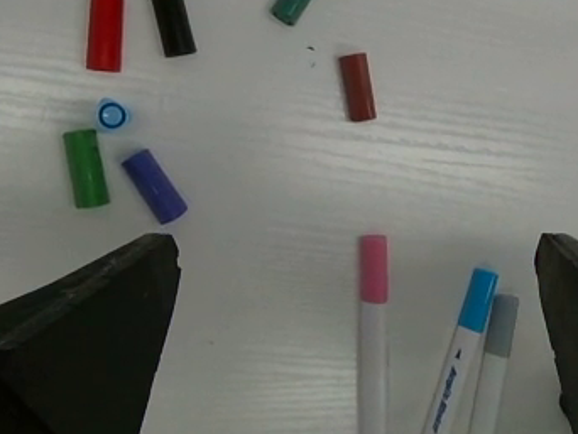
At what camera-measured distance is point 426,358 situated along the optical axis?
12.66 inches

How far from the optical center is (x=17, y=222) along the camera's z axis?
267mm

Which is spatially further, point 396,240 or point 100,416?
point 396,240

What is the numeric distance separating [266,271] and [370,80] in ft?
0.32

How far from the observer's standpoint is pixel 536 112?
1.062 ft

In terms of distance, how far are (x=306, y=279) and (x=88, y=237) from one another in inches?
3.64

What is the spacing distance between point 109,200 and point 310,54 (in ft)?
0.34

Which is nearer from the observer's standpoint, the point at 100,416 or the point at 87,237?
the point at 100,416

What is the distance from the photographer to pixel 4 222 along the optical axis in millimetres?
266

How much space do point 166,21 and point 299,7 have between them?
56 mm

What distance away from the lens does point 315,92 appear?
29.2 cm

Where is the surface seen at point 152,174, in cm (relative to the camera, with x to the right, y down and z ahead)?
(-5.3, -1.7, 27.2)

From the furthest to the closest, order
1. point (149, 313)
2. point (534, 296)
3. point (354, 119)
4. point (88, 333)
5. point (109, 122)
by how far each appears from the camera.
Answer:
point (534, 296) > point (354, 119) > point (109, 122) > point (149, 313) > point (88, 333)

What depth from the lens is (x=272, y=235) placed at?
0.966ft

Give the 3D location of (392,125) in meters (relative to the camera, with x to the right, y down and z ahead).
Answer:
(0.049, -0.042, 0.304)

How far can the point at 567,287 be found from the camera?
0.12m

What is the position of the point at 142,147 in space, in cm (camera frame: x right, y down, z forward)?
(-5.8, -2.8, 27.6)

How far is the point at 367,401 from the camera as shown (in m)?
0.31

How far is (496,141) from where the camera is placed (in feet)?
1.05

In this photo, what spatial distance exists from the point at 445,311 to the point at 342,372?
59mm

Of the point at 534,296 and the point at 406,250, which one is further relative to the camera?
the point at 534,296

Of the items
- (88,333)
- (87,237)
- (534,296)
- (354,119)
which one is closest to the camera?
(88,333)

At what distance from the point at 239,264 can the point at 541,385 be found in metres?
0.18
